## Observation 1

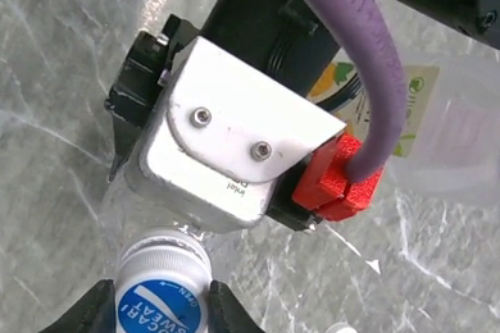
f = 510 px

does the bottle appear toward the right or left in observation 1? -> Right
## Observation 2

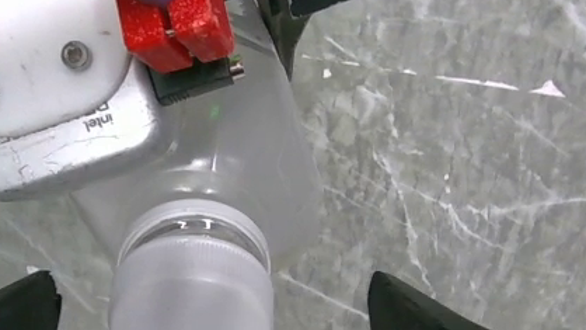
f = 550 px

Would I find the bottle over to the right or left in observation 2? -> Left
